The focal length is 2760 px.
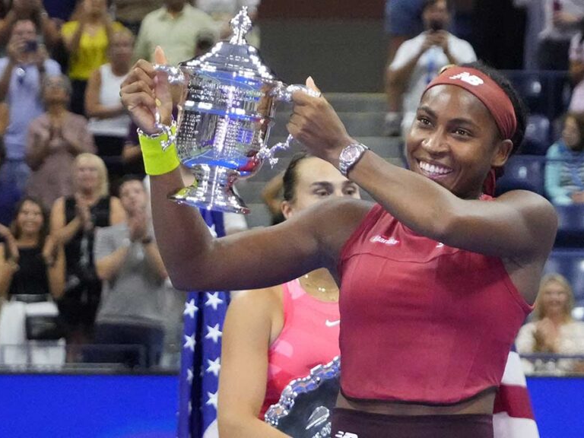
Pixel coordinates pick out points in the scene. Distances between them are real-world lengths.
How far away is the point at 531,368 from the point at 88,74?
5860 mm

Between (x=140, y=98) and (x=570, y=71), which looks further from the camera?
(x=570, y=71)

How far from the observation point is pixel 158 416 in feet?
35.3

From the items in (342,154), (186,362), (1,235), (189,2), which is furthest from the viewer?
(189,2)

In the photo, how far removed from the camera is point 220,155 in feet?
15.0

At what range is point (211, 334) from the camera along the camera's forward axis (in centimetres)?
753

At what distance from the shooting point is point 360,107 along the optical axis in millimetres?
18764

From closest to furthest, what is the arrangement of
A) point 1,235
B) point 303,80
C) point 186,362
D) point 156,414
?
point 186,362
point 156,414
point 1,235
point 303,80

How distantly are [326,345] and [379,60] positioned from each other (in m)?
16.3

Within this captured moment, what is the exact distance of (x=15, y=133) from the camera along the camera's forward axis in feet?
51.9

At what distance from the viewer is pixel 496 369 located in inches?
185

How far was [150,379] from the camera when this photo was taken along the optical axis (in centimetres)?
1087

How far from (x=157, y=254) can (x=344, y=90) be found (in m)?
9.86

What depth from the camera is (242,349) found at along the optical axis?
592 centimetres

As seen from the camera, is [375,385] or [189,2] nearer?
[375,385]

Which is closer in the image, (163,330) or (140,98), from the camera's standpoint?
(140,98)

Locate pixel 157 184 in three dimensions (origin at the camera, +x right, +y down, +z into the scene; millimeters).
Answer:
(-237, -61, 4872)

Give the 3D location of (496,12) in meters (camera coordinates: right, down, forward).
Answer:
(1.42, -1.43, 19.14)

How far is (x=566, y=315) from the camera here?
1237 cm

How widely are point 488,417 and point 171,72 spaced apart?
0.79 m

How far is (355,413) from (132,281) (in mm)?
7578

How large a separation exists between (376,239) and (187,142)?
1.35ft

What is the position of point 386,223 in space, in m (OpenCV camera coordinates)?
(0.17, 0.01, 4.87)
